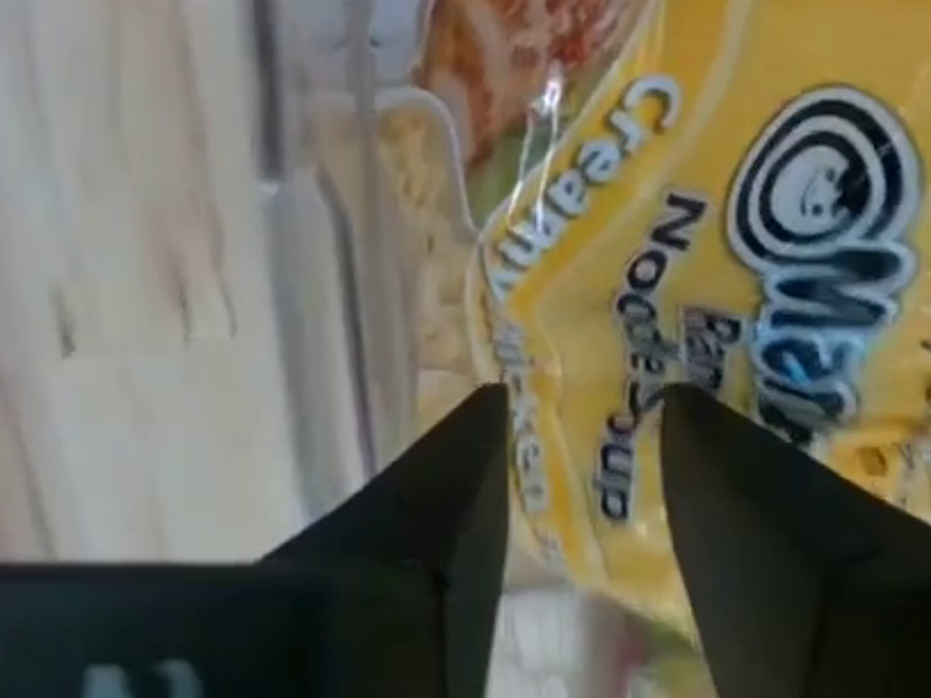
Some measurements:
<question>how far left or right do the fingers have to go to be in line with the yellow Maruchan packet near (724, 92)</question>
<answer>Right by 17 millimeters.</answer>
